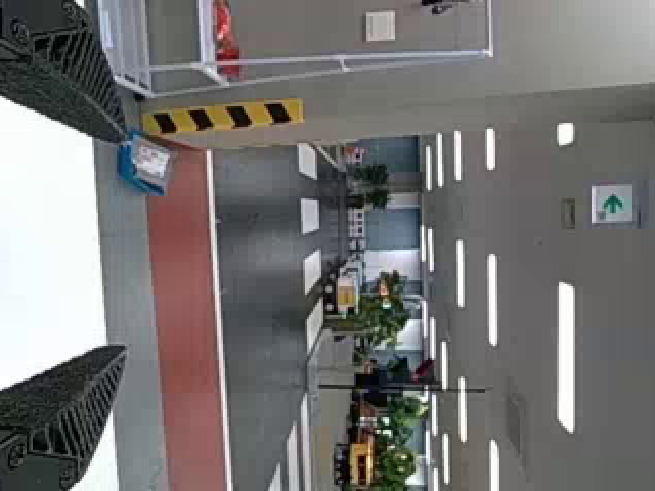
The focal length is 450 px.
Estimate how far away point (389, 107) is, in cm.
196.2
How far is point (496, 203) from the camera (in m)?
5.809
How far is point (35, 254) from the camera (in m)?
0.423
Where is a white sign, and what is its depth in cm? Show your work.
Location: (615, 207)
Endpoints: (614, 185), (614, 221)
Apparent span = 221 − 185 = 36 px
True span ≈ 22.2 cm
Depth = focal length × true span / apparent span = 450 × 22.2 / 36 = 277.5 cm
